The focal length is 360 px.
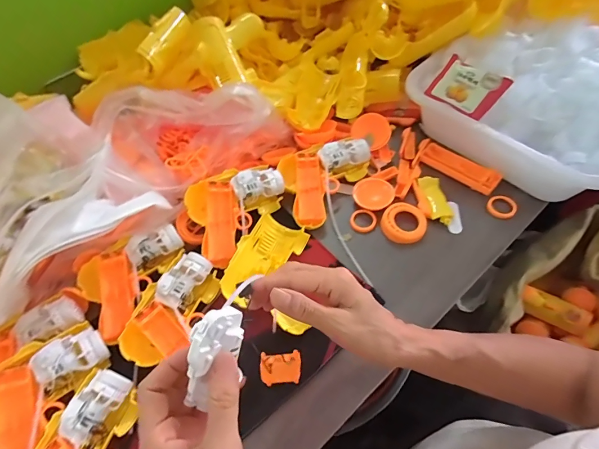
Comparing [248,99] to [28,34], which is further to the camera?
[28,34]

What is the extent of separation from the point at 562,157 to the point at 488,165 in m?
0.083

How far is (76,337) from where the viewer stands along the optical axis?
1.274 feet

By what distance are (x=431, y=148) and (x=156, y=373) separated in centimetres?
48.1

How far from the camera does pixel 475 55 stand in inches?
19.69

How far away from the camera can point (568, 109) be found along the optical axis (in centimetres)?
46.4

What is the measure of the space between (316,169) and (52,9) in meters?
0.663

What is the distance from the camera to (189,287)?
42.1 cm

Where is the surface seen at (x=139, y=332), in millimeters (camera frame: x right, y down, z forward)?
(-181, 123, 399)

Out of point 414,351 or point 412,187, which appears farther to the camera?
point 412,187

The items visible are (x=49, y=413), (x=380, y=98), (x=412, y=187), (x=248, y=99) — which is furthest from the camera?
(x=380, y=98)

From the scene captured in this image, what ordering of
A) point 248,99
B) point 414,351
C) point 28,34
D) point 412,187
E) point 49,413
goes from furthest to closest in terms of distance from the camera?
point 28,34, point 412,187, point 248,99, point 49,413, point 414,351

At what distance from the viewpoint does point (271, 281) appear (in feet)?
0.951

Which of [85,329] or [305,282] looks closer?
[305,282]

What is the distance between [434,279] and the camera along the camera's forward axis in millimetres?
454

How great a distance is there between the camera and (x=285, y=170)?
534 mm

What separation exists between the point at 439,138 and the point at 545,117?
0.130 metres

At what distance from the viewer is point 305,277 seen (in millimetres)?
289

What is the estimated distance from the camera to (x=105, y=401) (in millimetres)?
353

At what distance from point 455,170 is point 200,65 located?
0.397 metres

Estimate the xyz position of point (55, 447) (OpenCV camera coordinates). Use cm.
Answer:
(-23.6, 21.5, 33.8)

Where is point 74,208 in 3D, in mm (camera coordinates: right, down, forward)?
(-249, -18, 388)

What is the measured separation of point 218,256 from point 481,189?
37.1 centimetres
